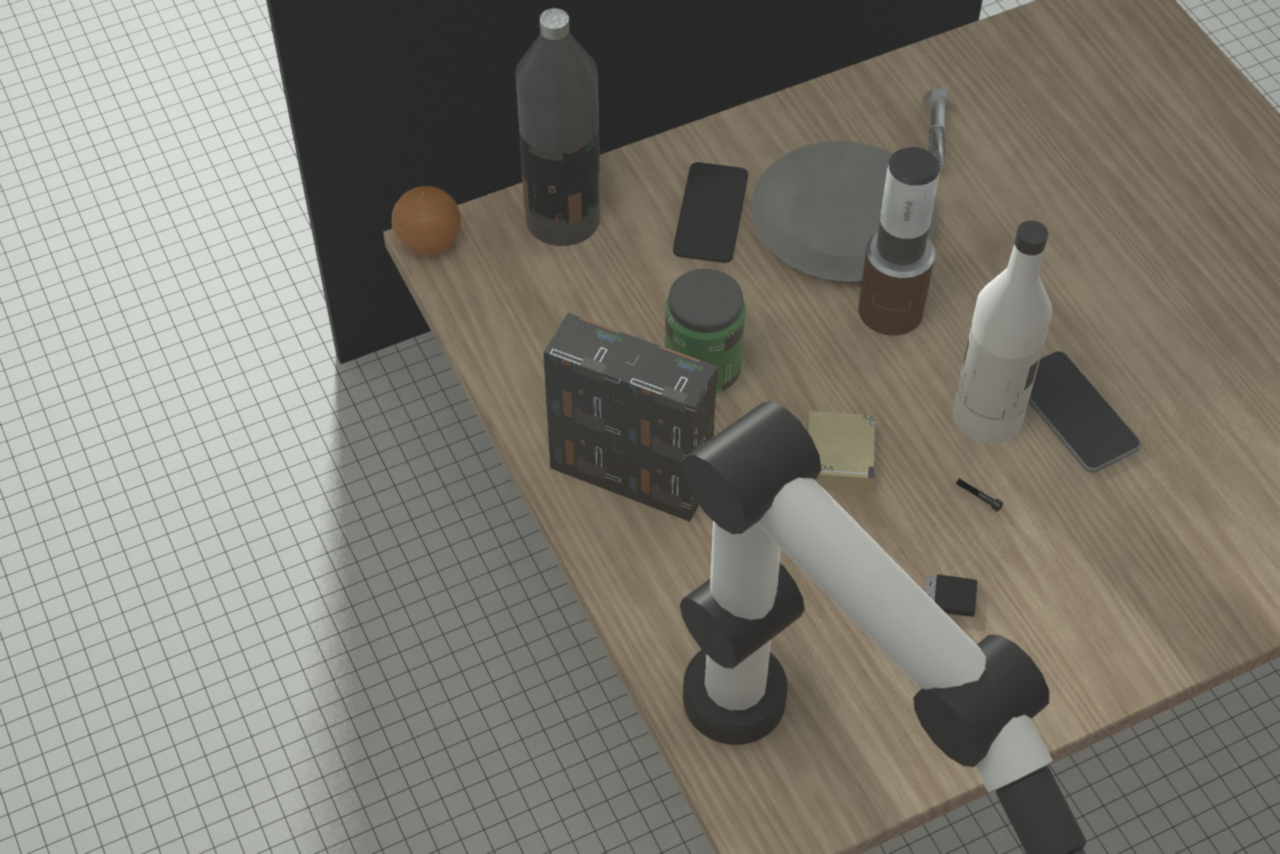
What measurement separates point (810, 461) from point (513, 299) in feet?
2.355

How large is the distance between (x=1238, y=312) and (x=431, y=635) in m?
1.143

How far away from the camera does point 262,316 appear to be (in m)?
3.061

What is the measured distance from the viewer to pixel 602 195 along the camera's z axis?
236.9 cm

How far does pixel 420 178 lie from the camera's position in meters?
2.777

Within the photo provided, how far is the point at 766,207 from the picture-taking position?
92.20 inches

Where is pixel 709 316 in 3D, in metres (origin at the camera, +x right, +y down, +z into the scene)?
(0.072, -0.115, 2.105)

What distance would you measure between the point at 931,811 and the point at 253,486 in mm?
1299

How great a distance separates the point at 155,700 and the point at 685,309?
1.021 metres

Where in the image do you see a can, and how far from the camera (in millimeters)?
(894, 291), 2181 millimeters

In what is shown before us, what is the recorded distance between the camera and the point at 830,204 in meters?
2.356

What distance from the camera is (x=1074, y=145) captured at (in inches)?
95.15

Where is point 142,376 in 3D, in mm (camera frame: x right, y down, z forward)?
(-738, -75, 2994)

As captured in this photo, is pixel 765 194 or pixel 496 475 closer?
pixel 765 194

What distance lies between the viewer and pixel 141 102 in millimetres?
3320

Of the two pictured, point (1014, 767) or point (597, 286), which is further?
point (597, 286)

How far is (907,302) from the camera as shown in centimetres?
219.7

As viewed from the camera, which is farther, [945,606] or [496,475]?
[496,475]
